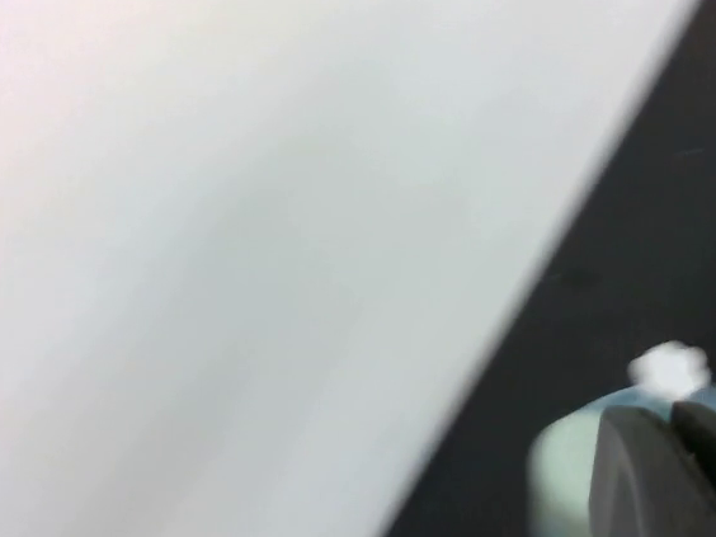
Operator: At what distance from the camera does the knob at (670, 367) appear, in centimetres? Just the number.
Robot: 56.5
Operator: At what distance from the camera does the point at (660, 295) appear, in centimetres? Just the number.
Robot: 58.7
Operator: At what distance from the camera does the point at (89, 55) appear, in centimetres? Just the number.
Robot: 32.2
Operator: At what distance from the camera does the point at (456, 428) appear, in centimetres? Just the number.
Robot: 59.5
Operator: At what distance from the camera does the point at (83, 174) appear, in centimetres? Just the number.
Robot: 33.3
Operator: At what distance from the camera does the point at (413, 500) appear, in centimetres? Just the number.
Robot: 58.2
